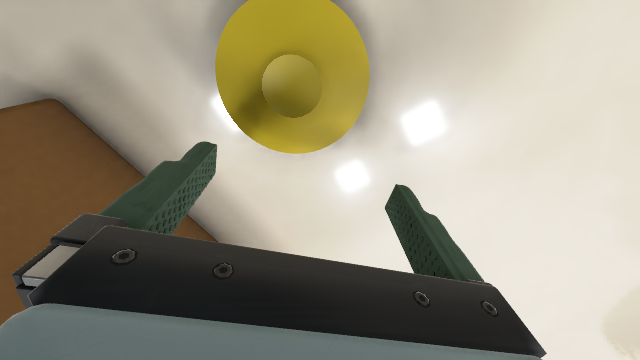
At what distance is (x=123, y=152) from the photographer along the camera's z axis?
207 millimetres

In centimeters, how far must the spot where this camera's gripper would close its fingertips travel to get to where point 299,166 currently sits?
6.9

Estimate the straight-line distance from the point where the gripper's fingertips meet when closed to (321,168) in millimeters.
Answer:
71

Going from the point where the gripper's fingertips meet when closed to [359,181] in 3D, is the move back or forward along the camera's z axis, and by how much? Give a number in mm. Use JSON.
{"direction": "forward", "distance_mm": 78}

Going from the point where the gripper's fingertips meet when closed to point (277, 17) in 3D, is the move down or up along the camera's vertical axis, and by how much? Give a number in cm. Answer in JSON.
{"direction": "up", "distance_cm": 8.8}

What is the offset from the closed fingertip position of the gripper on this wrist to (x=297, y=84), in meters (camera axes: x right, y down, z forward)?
(-0.005, -0.053, -0.015)

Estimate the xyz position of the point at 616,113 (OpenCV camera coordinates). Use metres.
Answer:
(0.252, -0.057, 0.206)

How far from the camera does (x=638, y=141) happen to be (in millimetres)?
220

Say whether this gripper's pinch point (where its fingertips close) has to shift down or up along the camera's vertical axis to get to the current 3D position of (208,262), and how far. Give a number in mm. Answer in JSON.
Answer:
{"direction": "down", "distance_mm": 20}

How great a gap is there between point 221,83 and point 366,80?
91 mm

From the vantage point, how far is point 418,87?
0.623ft

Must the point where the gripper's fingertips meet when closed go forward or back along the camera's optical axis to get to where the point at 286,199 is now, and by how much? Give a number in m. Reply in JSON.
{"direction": "forward", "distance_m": 0.085}

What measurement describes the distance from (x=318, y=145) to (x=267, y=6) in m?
0.085

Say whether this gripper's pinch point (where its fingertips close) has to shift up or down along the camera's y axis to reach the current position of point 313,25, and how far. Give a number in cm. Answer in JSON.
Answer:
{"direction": "up", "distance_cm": 8.5}

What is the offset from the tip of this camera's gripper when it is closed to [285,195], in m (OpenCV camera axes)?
(-0.026, 0.016, 0.082)

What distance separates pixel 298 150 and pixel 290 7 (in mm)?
84

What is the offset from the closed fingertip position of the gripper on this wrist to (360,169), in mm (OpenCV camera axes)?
(45, -9, 71)

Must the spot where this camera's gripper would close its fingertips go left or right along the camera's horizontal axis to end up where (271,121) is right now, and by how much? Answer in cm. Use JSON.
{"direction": "left", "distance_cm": 2.4}

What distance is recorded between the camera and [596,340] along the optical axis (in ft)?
1.299

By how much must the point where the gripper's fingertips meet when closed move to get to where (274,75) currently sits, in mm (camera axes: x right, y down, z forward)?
(-18, -57, -18)
